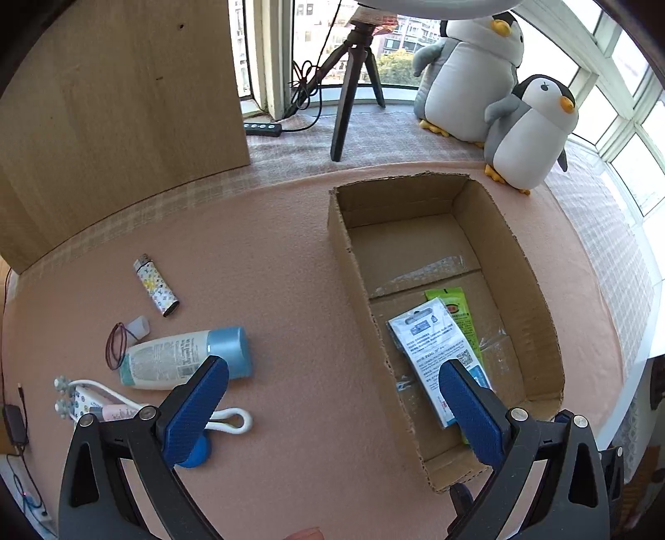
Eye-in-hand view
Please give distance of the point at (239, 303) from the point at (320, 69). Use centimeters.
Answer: 32.7
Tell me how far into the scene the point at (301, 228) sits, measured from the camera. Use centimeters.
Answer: 27.1
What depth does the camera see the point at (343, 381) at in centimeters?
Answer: 21.3
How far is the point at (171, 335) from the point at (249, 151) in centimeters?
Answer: 26.4
